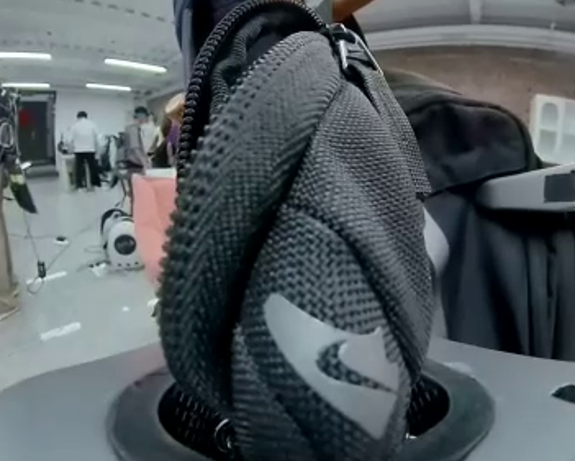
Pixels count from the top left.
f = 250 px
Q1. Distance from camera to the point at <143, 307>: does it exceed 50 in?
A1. Yes.

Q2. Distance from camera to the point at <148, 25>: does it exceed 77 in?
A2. Yes.

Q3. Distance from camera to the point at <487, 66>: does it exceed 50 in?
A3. Yes.

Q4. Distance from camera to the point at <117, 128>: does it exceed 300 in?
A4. No.

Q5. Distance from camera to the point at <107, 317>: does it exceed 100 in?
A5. No.

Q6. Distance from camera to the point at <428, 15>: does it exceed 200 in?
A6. No.

